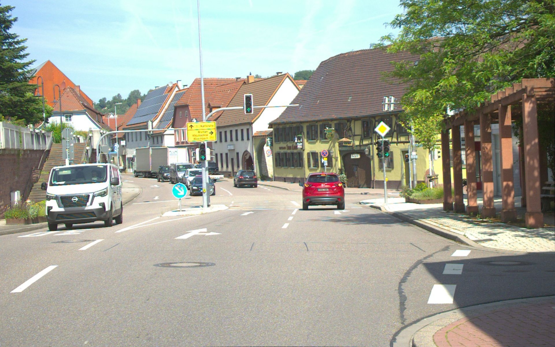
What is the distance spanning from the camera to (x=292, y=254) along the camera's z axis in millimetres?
15737

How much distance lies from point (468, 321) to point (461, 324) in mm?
290

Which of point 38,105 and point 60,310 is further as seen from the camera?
point 38,105

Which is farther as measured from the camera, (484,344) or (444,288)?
(444,288)

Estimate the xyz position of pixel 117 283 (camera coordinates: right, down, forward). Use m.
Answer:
(-1.90, 1.35, 11.89)

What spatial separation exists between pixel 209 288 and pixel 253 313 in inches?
70.1

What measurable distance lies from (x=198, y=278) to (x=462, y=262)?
14.0 feet

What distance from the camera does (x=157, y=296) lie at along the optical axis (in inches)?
424

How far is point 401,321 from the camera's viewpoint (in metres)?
9.03

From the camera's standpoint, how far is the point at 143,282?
12.0m

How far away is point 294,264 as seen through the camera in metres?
14.0

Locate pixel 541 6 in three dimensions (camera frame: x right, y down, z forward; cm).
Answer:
(691, -423, 2577)

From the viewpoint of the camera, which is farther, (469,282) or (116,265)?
(116,265)

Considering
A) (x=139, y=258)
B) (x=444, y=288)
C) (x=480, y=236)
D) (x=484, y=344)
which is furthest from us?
(x=480, y=236)

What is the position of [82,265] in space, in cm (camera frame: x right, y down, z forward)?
(-276, 136, 1416)

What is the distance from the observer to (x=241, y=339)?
27.0ft

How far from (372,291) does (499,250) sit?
271 inches

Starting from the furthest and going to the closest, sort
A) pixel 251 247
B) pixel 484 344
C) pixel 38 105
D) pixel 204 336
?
pixel 38 105 → pixel 251 247 → pixel 204 336 → pixel 484 344

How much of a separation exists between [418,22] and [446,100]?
222 cm

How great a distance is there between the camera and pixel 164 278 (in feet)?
40.2

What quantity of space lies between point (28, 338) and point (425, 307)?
12.8ft

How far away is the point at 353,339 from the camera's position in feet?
26.8

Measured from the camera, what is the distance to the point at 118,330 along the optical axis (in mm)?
8608
